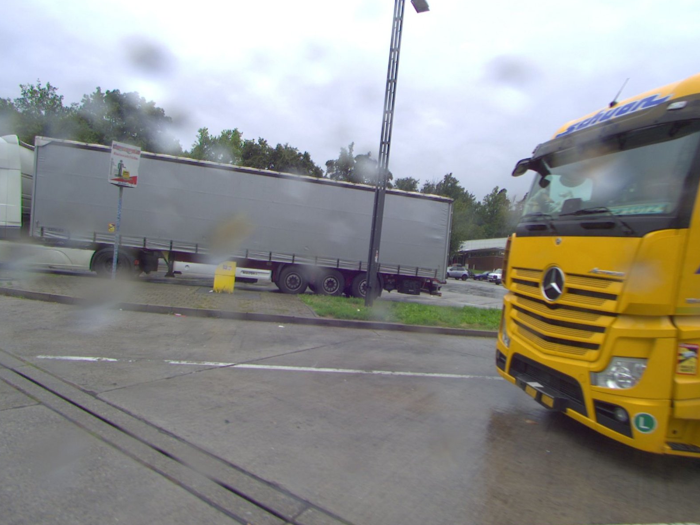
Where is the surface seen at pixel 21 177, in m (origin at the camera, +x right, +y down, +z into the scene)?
(-9.75, -2.43, 12.83)

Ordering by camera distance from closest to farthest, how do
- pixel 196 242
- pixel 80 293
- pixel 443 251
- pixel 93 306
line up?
1. pixel 93 306
2. pixel 80 293
3. pixel 196 242
4. pixel 443 251

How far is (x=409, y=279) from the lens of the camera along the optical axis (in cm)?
1642

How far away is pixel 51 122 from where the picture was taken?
30914 mm

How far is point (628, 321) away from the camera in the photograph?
3.83 meters

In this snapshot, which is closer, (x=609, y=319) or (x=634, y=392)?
(x=634, y=392)

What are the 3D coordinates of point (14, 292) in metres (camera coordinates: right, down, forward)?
(-6.99, 0.60, 8.94)

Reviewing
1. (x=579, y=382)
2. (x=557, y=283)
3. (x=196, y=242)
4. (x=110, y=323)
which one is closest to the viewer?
(x=579, y=382)

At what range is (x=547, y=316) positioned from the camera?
4.75 m

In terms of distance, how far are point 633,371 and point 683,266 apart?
929 mm

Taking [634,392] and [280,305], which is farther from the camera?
[280,305]

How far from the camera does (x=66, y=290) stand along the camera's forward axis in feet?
31.6

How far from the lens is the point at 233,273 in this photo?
11.4 m

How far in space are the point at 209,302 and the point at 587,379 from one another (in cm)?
792

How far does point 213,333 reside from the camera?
7451 millimetres

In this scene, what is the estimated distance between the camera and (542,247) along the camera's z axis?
4.96 meters

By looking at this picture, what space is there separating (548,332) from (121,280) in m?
12.5

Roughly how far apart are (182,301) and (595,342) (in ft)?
26.9

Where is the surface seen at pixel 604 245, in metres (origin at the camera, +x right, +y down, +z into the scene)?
(2.36, -0.15, 4.12)

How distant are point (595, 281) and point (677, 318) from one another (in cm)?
69

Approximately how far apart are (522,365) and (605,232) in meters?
1.87

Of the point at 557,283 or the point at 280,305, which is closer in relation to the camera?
the point at 557,283

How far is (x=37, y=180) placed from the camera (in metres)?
12.9
